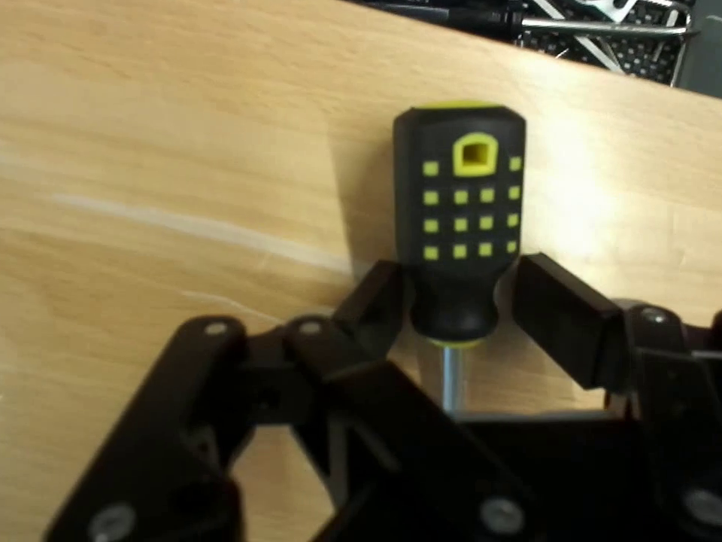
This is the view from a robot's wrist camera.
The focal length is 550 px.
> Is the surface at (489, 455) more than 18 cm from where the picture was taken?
no
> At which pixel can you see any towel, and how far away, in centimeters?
no towel in this image
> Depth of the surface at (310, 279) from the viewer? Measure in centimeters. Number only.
17.3
